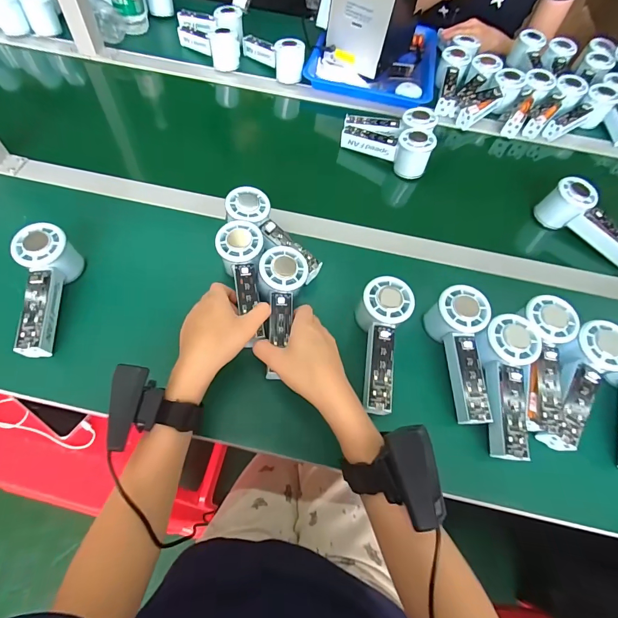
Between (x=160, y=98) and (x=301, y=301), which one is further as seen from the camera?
(x=160, y=98)

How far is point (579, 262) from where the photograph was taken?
0.58 meters

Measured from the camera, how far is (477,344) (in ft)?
1.34

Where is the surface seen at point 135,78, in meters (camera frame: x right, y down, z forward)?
(-0.409, -0.538, 0.788)

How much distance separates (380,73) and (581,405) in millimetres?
677

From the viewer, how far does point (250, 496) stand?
1.614ft

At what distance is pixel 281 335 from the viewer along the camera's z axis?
39.2cm

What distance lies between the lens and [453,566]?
29.2cm

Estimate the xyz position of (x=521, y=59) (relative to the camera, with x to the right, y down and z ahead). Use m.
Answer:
(0.451, -0.533, 0.773)

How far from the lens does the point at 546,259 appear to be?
24.33 inches

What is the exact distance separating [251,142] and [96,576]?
1.16 metres

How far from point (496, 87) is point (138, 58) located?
69.2 centimetres

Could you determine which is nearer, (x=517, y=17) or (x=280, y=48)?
(x=280, y=48)

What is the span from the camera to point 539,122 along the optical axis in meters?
0.66

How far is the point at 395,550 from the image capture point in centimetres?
29.7

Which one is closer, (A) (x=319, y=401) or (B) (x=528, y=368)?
(A) (x=319, y=401)

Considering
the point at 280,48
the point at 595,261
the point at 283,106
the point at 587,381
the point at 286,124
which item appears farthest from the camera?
the point at 286,124

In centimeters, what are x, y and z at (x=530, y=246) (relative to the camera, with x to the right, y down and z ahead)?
(38.0, -10.7, 62.7)

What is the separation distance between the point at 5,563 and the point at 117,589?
0.95 meters

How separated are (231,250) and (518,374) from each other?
13.74 inches

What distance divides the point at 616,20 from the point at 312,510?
1937 millimetres

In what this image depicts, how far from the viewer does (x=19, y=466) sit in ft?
1.76

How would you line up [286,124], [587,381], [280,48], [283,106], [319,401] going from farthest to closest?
1. [286,124]
2. [283,106]
3. [280,48]
4. [587,381]
5. [319,401]
